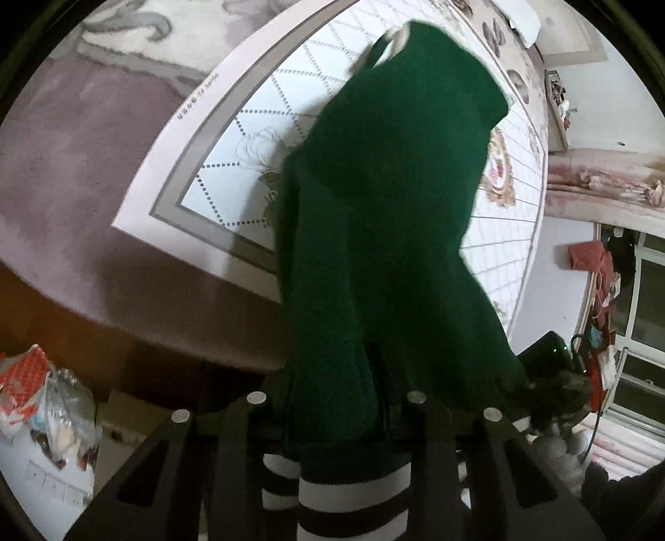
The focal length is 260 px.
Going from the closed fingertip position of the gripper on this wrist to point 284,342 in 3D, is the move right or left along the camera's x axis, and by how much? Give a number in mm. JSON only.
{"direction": "left", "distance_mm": 48}

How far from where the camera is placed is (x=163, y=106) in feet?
0.473

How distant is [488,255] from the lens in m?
0.433

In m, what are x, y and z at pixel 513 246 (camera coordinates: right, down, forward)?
(0.430, -0.086, 0.502)

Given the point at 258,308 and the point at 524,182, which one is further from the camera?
the point at 524,182

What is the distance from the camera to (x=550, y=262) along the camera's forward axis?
1138 mm

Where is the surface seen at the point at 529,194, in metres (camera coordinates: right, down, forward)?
(0.551, -0.249, 0.534)

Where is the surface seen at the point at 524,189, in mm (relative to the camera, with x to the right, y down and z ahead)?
(508, -247, 511)

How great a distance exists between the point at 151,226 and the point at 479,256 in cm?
48.0

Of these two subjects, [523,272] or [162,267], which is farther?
[523,272]

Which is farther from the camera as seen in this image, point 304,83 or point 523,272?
point 523,272

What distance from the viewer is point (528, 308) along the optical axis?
1.180 metres

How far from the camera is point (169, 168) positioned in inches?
6.35

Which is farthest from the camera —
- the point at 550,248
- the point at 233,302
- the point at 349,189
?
the point at 550,248

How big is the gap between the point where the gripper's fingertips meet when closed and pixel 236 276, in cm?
11.8

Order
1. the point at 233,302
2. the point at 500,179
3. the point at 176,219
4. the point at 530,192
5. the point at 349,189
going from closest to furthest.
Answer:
the point at 349,189
the point at 176,219
the point at 233,302
the point at 500,179
the point at 530,192

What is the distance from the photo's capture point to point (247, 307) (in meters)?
0.215

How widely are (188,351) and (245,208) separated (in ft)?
0.440

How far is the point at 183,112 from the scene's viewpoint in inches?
6.17

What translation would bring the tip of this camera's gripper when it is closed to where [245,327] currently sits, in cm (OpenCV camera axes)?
(-8.0, 0.5, 8.7)

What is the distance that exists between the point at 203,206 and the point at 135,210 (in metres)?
0.060

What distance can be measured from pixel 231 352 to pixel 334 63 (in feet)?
1.070

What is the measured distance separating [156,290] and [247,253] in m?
0.085

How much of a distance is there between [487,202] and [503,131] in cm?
23.5

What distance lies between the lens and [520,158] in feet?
1.588

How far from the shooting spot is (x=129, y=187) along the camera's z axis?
0.474 feet
